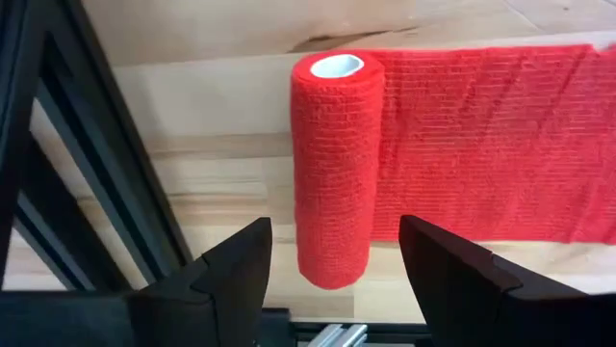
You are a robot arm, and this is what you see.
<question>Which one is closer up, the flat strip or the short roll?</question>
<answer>the short roll</answer>
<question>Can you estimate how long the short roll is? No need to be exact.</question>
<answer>4 inches</answer>
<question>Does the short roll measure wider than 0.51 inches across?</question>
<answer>yes</answer>
